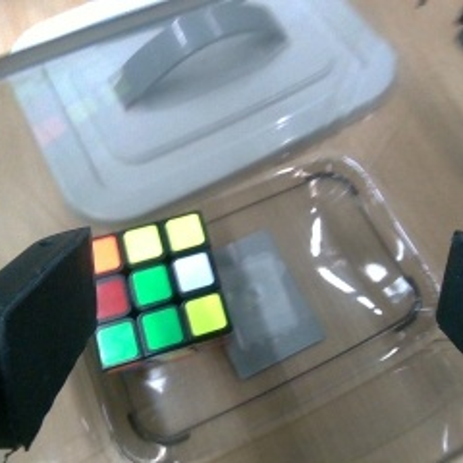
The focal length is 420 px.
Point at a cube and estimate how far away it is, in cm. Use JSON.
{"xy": [159, 290], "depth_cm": 17.7}
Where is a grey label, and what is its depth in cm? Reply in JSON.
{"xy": [271, 301], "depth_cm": 23.5}
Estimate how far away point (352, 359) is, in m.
0.23
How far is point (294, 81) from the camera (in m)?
0.29
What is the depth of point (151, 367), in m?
0.22
